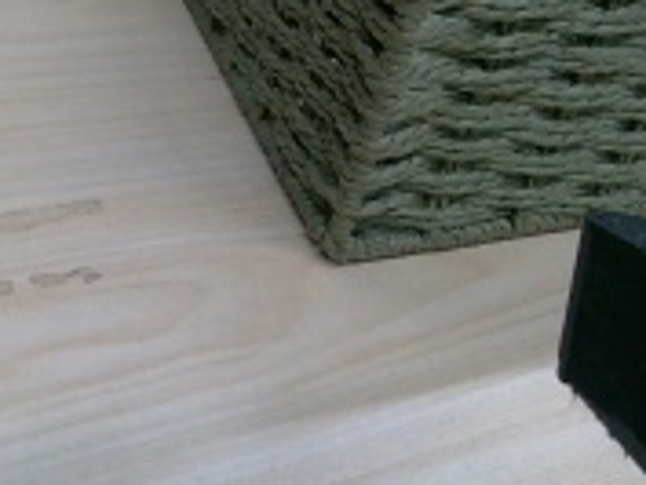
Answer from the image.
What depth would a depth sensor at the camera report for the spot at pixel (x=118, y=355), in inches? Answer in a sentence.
The estimated depth of the spot at pixel (x=118, y=355) from the camera is 7.8 inches.
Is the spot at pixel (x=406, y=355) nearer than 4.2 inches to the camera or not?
nope
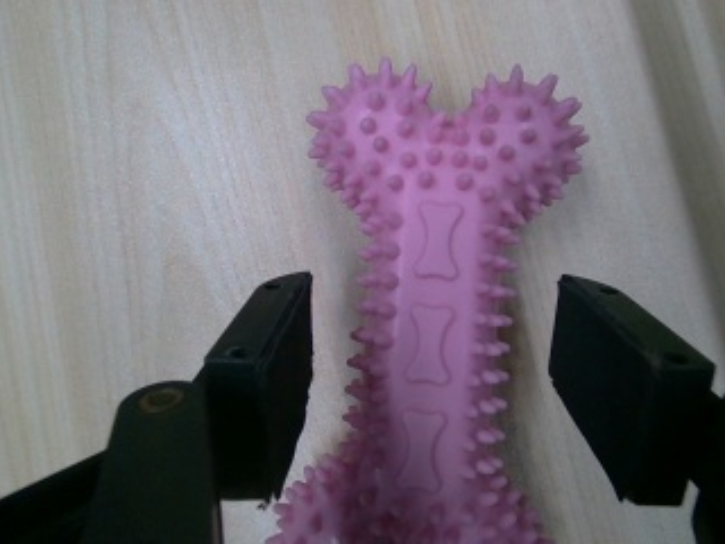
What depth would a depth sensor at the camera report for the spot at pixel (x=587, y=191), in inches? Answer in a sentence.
The estimated depth of the spot at pixel (x=587, y=191) from the camera is 4.8 inches.
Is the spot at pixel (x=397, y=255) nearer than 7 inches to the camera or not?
yep
